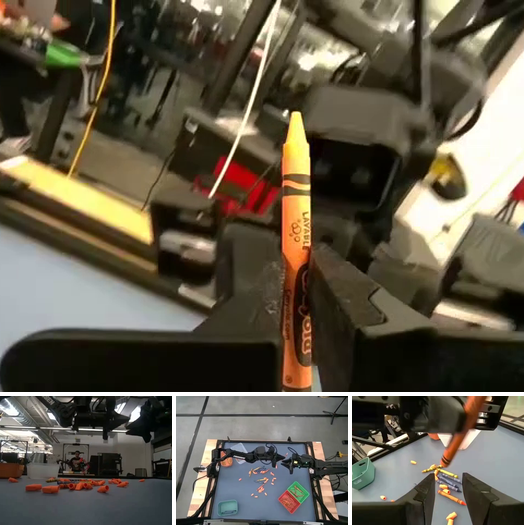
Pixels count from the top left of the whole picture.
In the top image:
Judging from the image, how far is the orange crayon near (295, 234) from the surface at (18, 198)? [centimeters] Tell me briefly.
47.0 centimeters
From this vantage point, how far off is the orange crayon near (295, 234)? [centimeters] Tell me briefly.
Approximately 9.8 centimeters.
How far away does the surface at (42, 109) sit from the point where this was shot? [centimeters] Tell me briefly.
Its depth is about 197.1 centimeters.
Taking 400 centimeters as the threshold, is the surface at (61, 112) beyond it from the camera? Answer yes or no.
No.
What's the spatial distance between the surface at (42, 109) and the surface at (213, 102)? [centimeters] Tell me briefly.
Around 161.3 centimeters, point to point.
Which one is more distant from the lens: the surface at (139, 268) or the surface at (483, 180)? Tell me briefly.
My answer is the surface at (483, 180).
Could you figure out which of the surface at (213, 102) and the surface at (18, 198) is farther away? Tell me briefly.
That's the surface at (213, 102).
Depth of the surface at (48, 207) from the viewer? [centimeters] Tell me briefly.
I'd estimate 45.3 centimeters.
